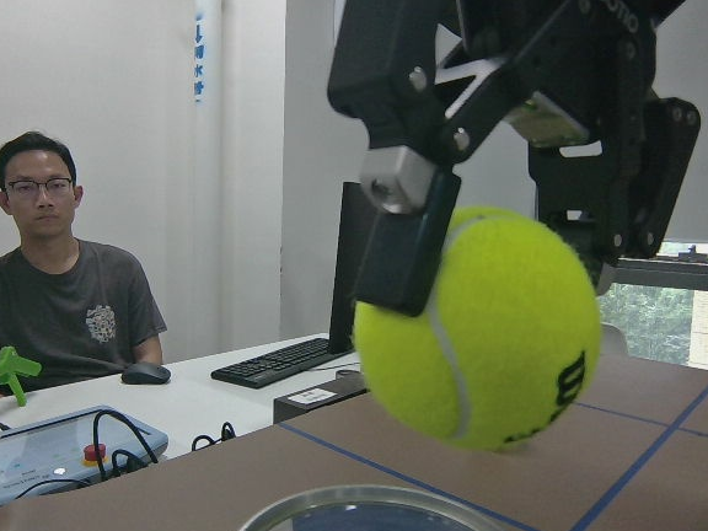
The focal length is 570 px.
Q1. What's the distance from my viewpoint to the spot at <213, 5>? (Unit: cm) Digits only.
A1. 248.2

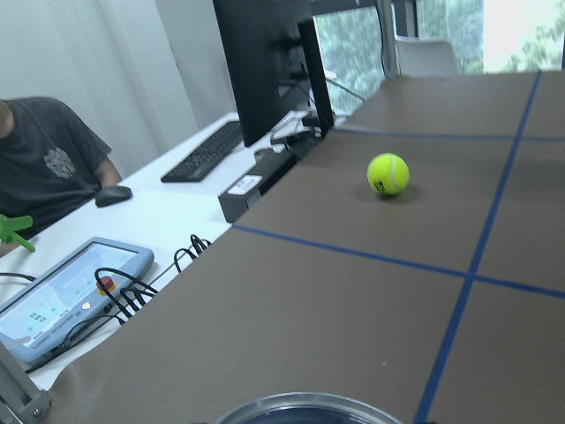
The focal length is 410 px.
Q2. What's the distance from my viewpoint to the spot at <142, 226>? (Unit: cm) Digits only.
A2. 103.7

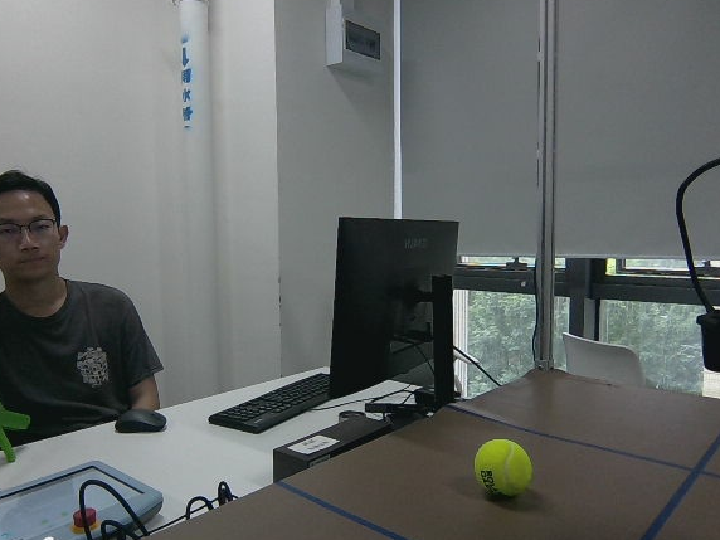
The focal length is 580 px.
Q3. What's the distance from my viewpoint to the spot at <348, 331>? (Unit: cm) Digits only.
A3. 102.0

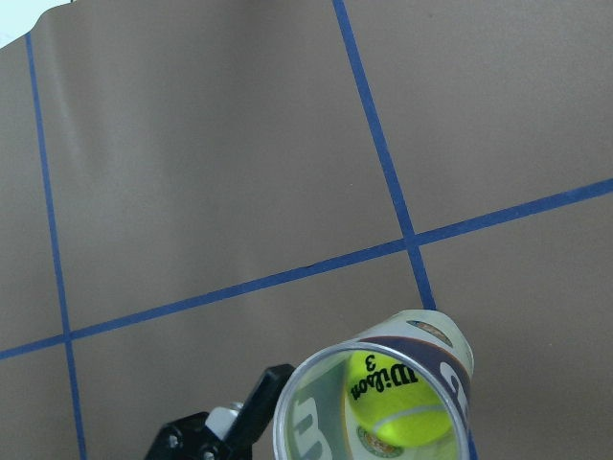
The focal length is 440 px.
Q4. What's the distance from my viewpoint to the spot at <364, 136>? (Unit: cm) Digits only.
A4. 40.0

